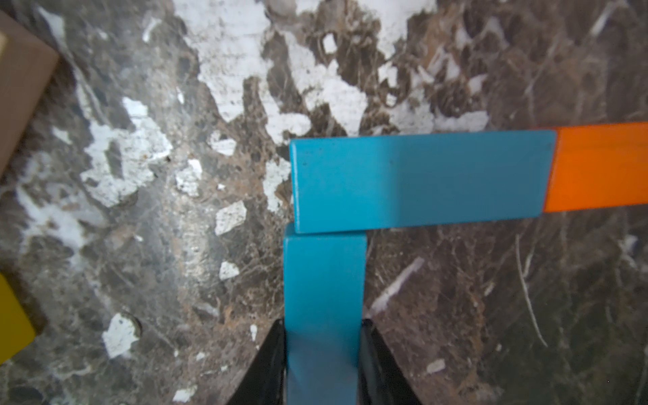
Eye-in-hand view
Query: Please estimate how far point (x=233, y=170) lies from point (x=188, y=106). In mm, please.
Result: 25
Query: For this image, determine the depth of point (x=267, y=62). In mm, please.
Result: 77
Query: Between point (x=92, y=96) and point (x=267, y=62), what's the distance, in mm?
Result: 59
